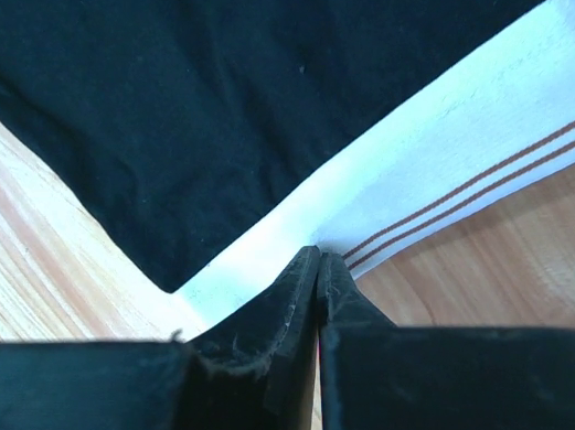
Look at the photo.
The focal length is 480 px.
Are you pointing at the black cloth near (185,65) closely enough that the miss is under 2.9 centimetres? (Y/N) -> N.
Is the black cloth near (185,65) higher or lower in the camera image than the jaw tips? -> The black cloth near (185,65) is higher in the camera image.
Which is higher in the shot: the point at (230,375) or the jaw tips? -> In the shot, the jaw tips appear higher than the point at (230,375).
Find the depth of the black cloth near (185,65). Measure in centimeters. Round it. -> It's roughly 15 centimetres from the lens.
